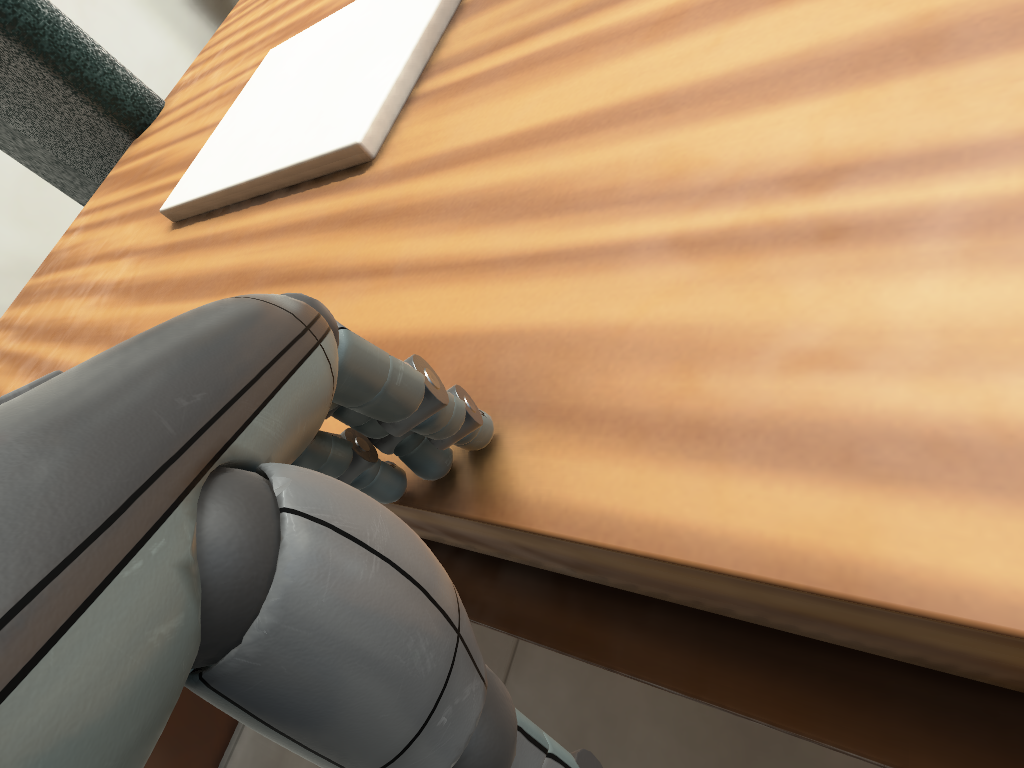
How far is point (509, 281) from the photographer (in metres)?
0.29

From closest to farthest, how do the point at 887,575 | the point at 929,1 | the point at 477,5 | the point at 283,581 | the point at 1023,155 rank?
1. the point at 283,581
2. the point at 887,575
3. the point at 1023,155
4. the point at 929,1
5. the point at 477,5

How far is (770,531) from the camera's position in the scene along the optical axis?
0.17m

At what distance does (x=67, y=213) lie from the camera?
209.0 centimetres

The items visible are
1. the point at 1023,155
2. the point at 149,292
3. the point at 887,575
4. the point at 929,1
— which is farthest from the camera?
the point at 149,292

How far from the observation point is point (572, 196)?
0.30 m

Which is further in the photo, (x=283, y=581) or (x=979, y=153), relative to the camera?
(x=979, y=153)

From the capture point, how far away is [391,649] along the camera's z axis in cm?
8.9

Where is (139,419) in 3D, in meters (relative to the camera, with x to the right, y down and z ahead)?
(-0.047, 0.004, 0.079)

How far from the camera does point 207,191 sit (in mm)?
569

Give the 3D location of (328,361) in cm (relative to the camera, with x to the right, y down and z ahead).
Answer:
(-3.6, -0.4, 12.6)

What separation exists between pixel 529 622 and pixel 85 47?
1083 millimetres

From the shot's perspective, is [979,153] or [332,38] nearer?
[979,153]

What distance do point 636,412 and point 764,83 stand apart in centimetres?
15.5

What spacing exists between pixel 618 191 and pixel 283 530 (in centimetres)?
23.5

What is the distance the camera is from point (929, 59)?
222 mm

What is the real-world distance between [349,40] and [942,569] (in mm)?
594

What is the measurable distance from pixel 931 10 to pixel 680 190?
106 millimetres

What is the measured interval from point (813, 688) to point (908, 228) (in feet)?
0.49

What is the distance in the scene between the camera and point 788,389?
0.620 feet

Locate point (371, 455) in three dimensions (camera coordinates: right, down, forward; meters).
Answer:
(-0.051, 0.026, 0.232)

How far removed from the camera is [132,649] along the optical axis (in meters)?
0.06

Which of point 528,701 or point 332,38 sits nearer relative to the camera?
point 332,38
